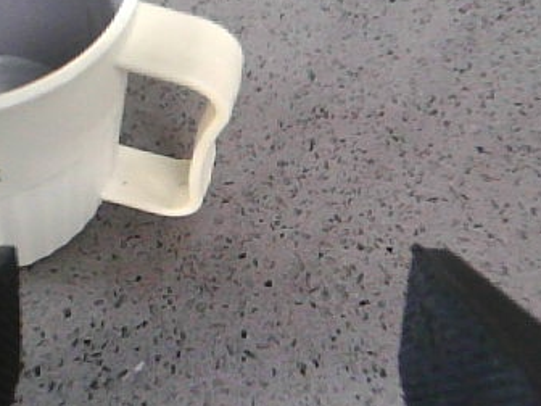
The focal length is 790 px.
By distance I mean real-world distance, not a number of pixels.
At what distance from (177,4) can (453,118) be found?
10.5cm

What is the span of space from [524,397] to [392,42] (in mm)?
222

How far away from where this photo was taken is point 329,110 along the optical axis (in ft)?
0.893

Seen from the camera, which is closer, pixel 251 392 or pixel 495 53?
pixel 251 392

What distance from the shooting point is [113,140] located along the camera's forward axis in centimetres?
20.1

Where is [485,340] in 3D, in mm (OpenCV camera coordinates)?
(24, 15, 92)

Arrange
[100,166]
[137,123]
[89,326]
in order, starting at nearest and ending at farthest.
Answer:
[100,166] → [89,326] → [137,123]

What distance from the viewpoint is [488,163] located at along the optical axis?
0.276 m

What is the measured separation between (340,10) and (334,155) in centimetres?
6.2

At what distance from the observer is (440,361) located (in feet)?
0.347

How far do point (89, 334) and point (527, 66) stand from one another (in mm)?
184

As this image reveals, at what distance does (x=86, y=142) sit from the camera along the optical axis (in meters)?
0.179

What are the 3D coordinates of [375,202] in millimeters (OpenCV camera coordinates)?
(34, -1, 261)

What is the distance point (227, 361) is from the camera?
22.9 centimetres

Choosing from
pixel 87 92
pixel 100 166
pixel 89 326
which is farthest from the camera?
pixel 89 326

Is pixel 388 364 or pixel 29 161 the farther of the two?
pixel 388 364

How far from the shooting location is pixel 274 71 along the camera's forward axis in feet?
0.900

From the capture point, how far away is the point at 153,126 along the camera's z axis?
256mm

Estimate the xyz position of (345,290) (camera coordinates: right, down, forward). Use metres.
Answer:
(0.022, 0.026, 0.246)

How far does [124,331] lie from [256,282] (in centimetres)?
4.1

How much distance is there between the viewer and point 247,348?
0.761 ft

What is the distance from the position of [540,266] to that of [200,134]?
129mm

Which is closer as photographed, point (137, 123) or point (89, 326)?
point (89, 326)
